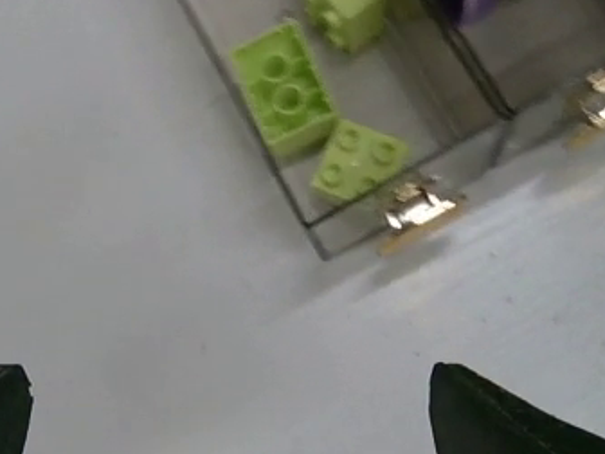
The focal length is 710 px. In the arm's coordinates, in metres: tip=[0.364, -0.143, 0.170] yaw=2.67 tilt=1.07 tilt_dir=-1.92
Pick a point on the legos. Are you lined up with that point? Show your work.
Legos: at (287, 87)
Going straight down, the gripper lands at: (318, 399)
Offset right in the picture: about -0.006 m
Offset up in the picture: about 0.129 m
Picture right, in the arm's axes = (cos(yaw), sin(yaw)) = (cos(2.67), sin(2.67)) = (-0.891, 0.454)
Picture up, in the arm's axes = (-sin(yaw), cos(yaw)) = (-0.454, -0.891)
Move = offset right * picture right + offset up * picture up = -0.006 * (-0.891, 0.454) + 0.129 * (-0.454, -0.891) = (-0.053, -0.118) m
Goal = tip + move = (0.364, -0.143) + (-0.053, -0.118) = (0.311, -0.261) m
Distance to move = sqrt((-0.053)^2 + (-0.118)^2) = 0.129 m
Lined up (within 0.02 m)? 0.129 >= 0.02, so no
